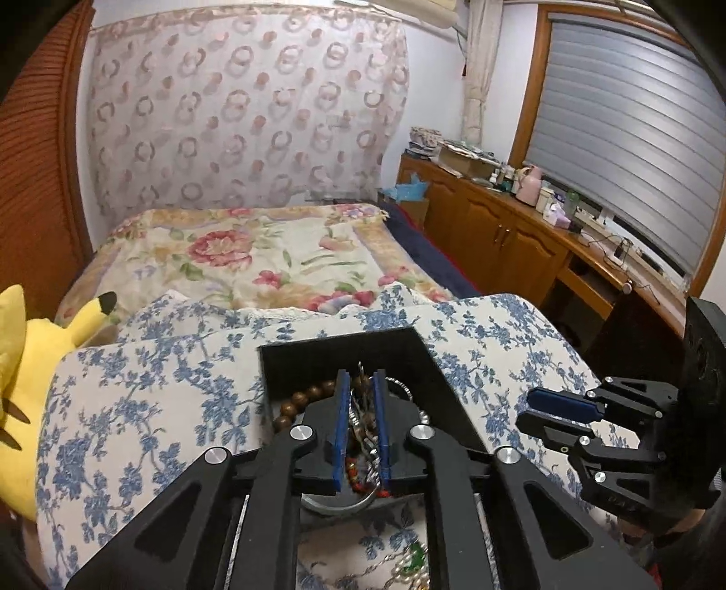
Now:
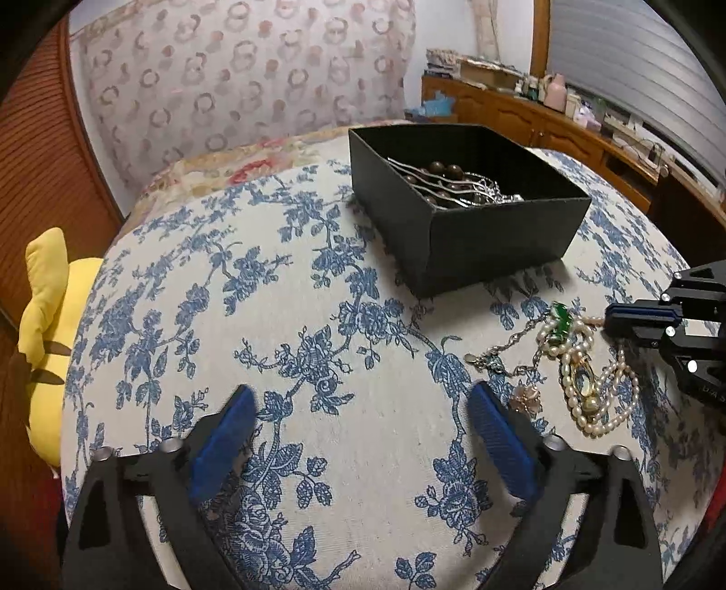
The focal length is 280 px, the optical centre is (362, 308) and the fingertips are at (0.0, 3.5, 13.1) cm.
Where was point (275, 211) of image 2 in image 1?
[195, 399]
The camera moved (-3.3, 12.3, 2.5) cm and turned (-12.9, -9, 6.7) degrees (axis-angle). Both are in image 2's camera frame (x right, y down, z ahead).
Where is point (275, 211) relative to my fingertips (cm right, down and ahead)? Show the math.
In image 1: (195, 399)
Lens distortion: too large to triangulate
Depth by eye ≈ 21.0 cm
Right of the camera ≈ -7.1 cm
Down from the camera ≈ -7.9 cm
Offset = (right, down, depth) - fingertips = (-7.1, -7.9, 21.0) - (0.0, 3.5, 13.1) = (-7.1, -11.4, 7.9) cm
Between the fingers? no
